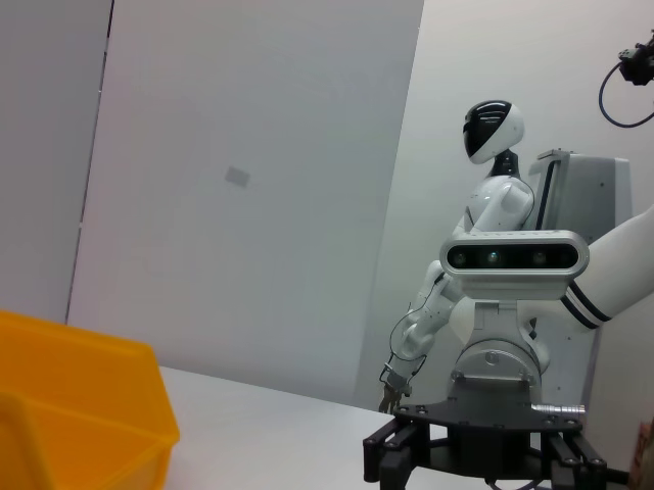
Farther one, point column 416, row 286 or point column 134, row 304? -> Between point column 416, row 286 and point column 134, row 304, the more distant from the lens is point column 416, row 286.
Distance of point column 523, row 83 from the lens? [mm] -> In this image, the depth of point column 523, row 83 is roughly 2618mm.
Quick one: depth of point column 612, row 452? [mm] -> In this image, the depth of point column 612, row 452 is roughly 3063mm.
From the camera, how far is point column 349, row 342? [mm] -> Point column 349, row 342 has a depth from the camera of 830mm.
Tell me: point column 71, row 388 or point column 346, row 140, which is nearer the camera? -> From the camera's viewpoint, the closer of point column 71, row 388 and point column 346, row 140 is point column 71, row 388.
